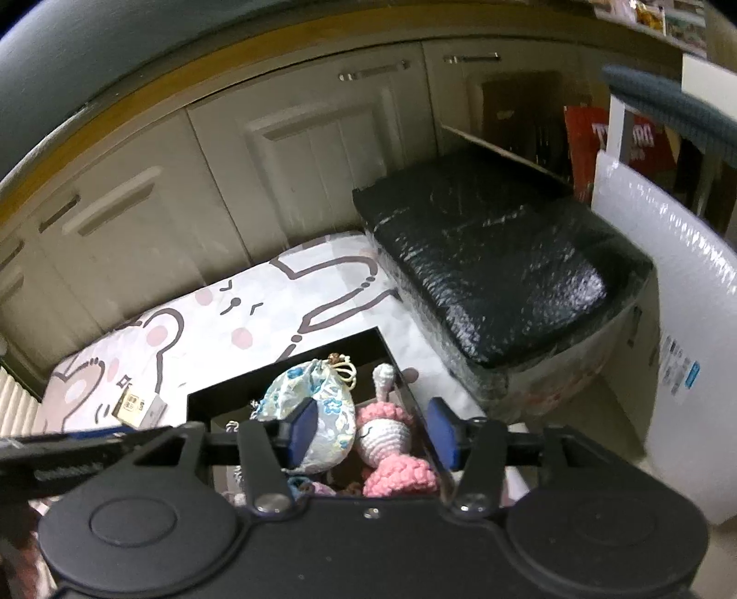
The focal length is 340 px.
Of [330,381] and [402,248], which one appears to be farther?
[402,248]

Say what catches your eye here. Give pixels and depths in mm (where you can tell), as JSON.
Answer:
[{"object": "blue floral drawstring pouch", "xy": [322, 396]}, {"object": "bear-print mat", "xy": [202, 317], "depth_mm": 481}, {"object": "small cream carton", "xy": [137, 407], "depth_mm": 346}, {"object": "black plastic-wrapped block", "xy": [498, 257], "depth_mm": 331}, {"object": "white bubble-wrap sheet", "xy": [677, 295]}, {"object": "black open box", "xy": [230, 397], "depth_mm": 312}]

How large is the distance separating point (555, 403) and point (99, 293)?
2.472 feet

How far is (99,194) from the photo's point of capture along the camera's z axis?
1.228ft

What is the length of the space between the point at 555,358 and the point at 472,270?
118 millimetres

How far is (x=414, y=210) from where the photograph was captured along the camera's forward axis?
1.373 feet

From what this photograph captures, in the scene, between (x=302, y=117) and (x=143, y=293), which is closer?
(x=302, y=117)

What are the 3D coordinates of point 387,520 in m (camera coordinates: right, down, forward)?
(0.002, 0.035, 0.053)

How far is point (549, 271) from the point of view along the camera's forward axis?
0.998 ft

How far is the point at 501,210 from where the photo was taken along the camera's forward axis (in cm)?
37.5

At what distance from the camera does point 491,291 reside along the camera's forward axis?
12.12 inches

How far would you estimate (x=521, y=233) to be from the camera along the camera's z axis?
0.344 m

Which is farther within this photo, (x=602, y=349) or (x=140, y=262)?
(x=140, y=262)

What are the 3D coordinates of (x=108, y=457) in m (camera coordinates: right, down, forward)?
(-0.125, 0.065, 0.114)

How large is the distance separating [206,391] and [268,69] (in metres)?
0.409

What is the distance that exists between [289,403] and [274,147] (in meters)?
0.375

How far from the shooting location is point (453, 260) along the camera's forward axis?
344 millimetres

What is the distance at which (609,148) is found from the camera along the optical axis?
12.95 inches
